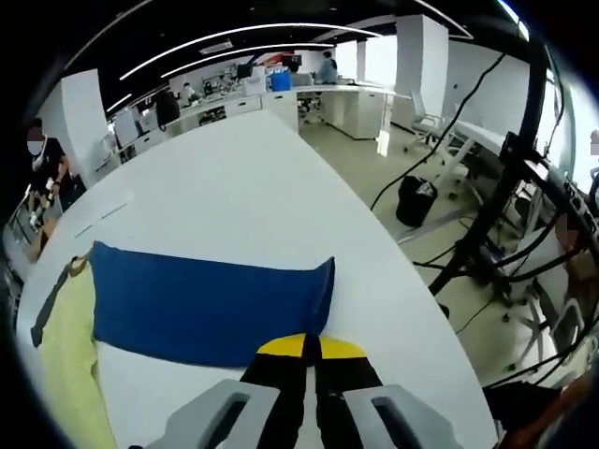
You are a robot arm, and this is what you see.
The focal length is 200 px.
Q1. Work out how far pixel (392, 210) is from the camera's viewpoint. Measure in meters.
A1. 1.398 metres

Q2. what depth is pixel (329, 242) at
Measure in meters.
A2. 0.220 metres

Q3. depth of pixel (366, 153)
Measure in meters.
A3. 2.102 metres

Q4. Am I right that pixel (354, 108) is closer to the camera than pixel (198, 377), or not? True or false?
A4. false

